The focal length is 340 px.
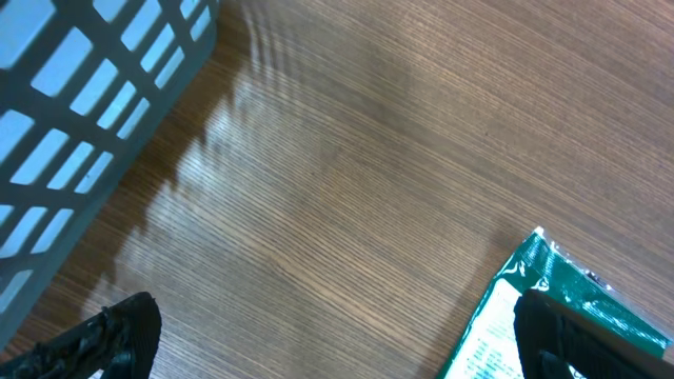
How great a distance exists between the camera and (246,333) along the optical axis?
23.0 cm

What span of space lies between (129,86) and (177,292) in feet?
0.441

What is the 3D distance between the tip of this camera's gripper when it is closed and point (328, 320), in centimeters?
15.2

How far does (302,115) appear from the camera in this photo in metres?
0.260

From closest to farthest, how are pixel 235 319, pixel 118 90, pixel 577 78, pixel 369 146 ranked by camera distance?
pixel 118 90, pixel 235 319, pixel 369 146, pixel 577 78

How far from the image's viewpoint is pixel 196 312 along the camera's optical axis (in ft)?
0.751

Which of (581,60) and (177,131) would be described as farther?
(581,60)

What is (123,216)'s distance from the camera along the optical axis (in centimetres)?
23.5

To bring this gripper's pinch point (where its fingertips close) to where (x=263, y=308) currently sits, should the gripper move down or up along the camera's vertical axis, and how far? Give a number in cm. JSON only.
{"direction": "down", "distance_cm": 4.7}

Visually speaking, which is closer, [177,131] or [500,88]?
[177,131]

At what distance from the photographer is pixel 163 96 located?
220mm

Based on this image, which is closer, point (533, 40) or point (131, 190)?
point (131, 190)

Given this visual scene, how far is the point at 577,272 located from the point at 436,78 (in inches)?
7.19

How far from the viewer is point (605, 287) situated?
0.848 feet

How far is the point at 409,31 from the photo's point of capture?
28.1 cm

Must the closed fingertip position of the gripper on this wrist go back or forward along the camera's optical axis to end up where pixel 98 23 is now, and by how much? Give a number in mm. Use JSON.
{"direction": "forward", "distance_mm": 39}

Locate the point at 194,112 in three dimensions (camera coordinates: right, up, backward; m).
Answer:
(-0.106, 0.058, -0.252)

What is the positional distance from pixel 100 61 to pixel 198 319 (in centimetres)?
16.5

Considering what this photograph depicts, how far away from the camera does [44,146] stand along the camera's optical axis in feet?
0.463

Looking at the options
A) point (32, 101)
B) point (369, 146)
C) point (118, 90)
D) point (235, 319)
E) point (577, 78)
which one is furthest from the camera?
point (577, 78)

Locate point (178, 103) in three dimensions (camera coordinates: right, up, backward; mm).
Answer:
(-118, 64, -252)

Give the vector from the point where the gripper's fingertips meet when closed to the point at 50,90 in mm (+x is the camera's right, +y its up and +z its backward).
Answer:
(-109, 72, -34)

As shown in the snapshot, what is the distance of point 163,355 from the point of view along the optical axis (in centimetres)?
22.3

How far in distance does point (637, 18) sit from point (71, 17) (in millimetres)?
419

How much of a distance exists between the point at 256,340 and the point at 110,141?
5.99 inches

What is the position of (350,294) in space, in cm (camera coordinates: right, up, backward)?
(0.9, -7.3, -24.1)

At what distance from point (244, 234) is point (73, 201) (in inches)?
3.93
